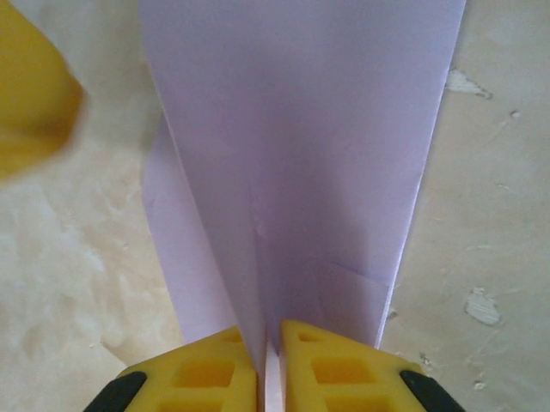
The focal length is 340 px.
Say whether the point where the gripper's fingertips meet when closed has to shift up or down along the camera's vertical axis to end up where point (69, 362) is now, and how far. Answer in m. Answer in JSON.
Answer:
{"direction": "down", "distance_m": 0.028}

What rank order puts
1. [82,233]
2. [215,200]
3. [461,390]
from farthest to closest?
[82,233]
[215,200]
[461,390]

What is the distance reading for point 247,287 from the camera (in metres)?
0.104

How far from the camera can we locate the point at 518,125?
77 millimetres

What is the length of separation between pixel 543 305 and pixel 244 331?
65 millimetres

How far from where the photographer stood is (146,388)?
0.059 m

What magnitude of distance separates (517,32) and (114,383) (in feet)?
0.382

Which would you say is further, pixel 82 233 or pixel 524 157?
pixel 82 233

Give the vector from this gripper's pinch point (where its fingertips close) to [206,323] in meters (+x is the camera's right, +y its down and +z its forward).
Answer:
(-0.023, 0.001, 0.016)

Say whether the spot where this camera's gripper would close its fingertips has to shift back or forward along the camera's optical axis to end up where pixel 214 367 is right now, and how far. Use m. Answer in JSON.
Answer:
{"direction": "back", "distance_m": 0.023}

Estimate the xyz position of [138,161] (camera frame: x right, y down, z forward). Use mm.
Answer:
(-55, -19, 136)

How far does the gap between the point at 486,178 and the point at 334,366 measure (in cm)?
5.5

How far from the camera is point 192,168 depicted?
121 mm

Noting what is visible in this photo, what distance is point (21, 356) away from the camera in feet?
0.503

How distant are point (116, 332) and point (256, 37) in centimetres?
12.0

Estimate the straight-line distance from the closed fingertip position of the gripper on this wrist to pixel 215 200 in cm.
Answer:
4.9

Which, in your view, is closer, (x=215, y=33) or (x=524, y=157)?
(x=524, y=157)

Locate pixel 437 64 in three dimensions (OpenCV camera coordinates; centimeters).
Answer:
(4.2, -3.8, 8.7)

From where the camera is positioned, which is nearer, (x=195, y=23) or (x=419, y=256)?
(x=419, y=256)

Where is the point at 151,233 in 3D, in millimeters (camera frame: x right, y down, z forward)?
(-46, 9, 127)

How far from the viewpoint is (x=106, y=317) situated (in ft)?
0.430

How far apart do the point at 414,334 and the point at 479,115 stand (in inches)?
2.18

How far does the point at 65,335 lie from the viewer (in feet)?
0.463

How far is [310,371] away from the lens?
64 mm

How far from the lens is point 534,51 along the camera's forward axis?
0.078 meters

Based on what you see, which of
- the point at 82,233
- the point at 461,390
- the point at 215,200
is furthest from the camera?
the point at 82,233
